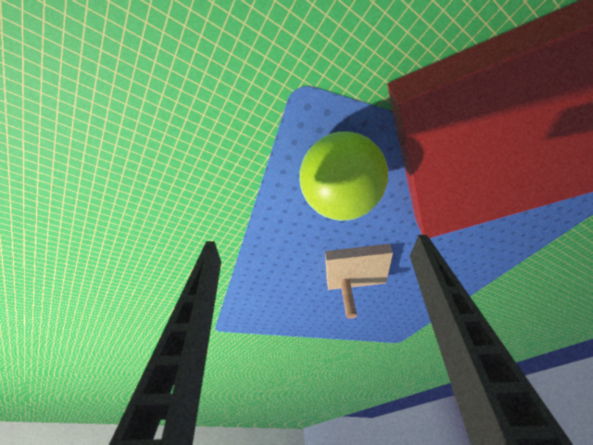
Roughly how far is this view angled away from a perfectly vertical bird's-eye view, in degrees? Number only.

49

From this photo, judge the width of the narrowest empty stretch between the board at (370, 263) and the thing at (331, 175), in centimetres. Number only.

9

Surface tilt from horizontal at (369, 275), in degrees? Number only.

0

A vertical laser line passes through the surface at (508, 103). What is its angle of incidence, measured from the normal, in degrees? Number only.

0

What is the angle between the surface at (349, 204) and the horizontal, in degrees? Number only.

6

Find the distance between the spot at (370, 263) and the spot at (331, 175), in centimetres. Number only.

15

